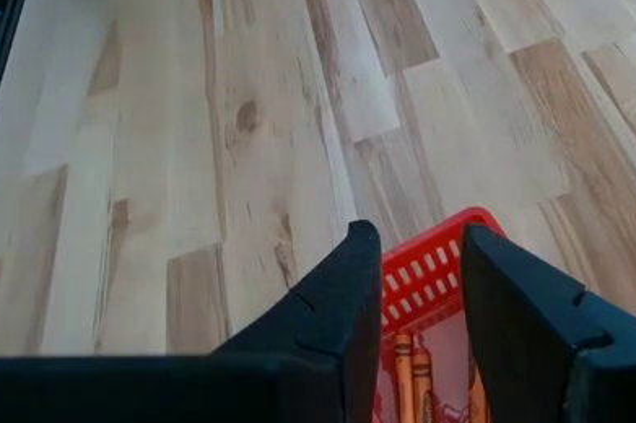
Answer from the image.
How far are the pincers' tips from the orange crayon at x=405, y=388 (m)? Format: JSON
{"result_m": 0.179}

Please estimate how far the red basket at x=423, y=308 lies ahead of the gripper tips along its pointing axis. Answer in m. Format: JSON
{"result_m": 0.134}

